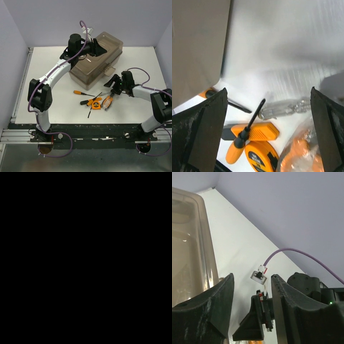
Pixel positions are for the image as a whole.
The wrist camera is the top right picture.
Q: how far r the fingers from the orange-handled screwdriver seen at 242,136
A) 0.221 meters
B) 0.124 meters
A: B
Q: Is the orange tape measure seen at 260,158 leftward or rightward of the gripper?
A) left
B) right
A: A
